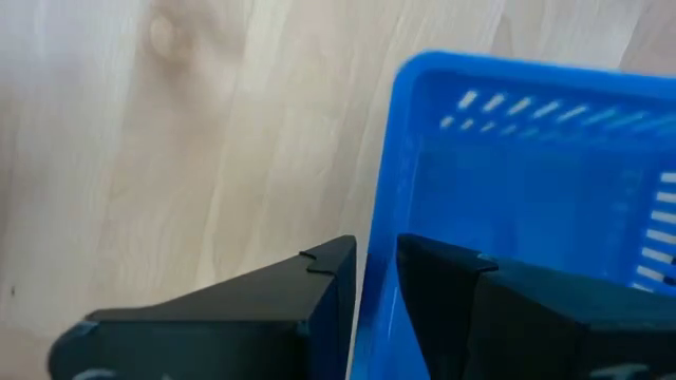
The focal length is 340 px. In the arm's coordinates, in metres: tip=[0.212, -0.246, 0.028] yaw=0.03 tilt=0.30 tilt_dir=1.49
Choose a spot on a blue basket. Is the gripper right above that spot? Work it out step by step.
Blue basket: at (529, 164)
Going straight down, the gripper lands at: (372, 252)
Offset right in the picture ≈ 0.071 m
Offset up in the picture ≈ 0.029 m
Picture right, in the arm's axes = (cos(yaw), sin(yaw)) = (cos(0.03), sin(0.03)) = (1.000, 0.030)
Picture up, in the arm's axes = (-sin(yaw), cos(yaw)) = (-0.030, 1.000)
Move = offset right * picture right + offset up * picture up = 0.071 * (1.000, 0.030) + 0.029 * (-0.030, 1.000) = (0.070, 0.031) m
Goal = tip + move = (0.212, -0.246) + (0.070, 0.031) = (0.282, -0.215) m
Length of the move = sqrt(0.070^2 + 0.031^2) = 0.077 m
Lined up (within 0.02 m)? 0.077 >= 0.02, so no
